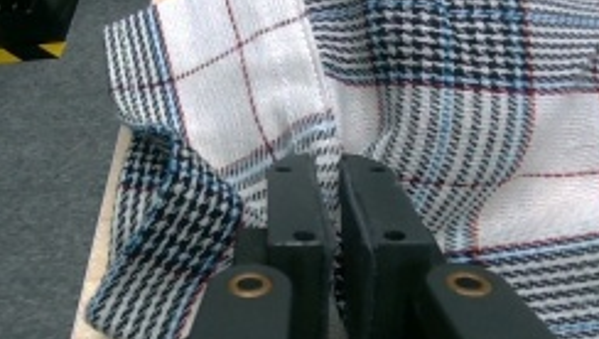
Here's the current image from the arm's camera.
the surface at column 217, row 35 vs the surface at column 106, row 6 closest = the surface at column 217, row 35
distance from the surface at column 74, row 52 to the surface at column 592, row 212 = 1233 millimeters
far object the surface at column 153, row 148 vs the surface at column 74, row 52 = the surface at column 74, row 52
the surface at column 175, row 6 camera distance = 166 millimeters
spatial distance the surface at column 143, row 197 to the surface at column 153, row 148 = 15 millimeters
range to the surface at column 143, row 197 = 110 millimeters
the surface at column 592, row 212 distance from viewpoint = 103 millimeters
